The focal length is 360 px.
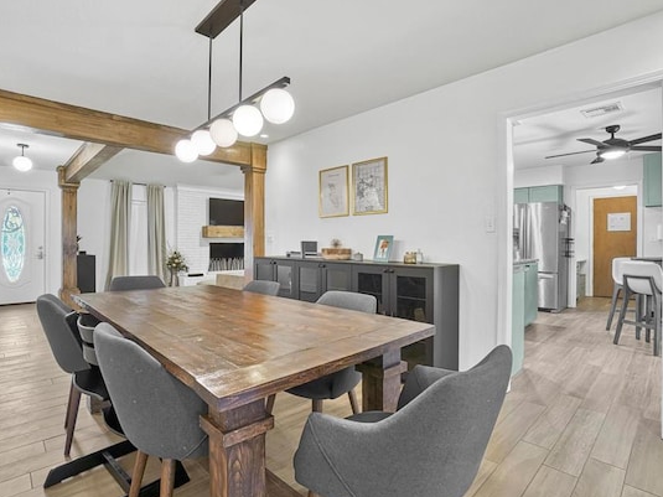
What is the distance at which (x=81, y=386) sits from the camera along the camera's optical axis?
5.66 feet

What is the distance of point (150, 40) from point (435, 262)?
2.71 m

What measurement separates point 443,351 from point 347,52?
7.58 ft

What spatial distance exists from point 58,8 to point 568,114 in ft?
14.3

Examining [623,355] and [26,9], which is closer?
[26,9]

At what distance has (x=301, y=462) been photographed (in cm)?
104

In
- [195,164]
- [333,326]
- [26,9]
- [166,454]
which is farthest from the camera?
[195,164]

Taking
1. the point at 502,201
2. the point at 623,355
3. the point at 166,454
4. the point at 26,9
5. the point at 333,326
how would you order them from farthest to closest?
the point at 623,355 > the point at 502,201 > the point at 26,9 > the point at 333,326 > the point at 166,454

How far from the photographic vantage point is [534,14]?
2.22 metres

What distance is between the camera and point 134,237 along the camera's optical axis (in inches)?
286

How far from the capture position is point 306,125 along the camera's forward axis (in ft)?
13.8

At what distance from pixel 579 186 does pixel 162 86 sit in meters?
6.70

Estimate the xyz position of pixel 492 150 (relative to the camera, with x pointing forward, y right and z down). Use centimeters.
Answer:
(291, 123, -75)

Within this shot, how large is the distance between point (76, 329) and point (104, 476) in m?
0.79

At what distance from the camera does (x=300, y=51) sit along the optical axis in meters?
2.53

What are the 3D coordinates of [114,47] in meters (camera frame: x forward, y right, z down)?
(2.37, -1.45, -1.34)

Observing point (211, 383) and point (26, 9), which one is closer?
point (211, 383)

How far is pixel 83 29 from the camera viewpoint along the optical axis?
2.15 metres

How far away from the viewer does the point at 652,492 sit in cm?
172

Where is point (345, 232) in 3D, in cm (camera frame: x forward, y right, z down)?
(403, 14, -18)

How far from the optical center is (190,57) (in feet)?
8.34

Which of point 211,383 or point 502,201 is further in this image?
point 502,201

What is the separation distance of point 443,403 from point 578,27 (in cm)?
261
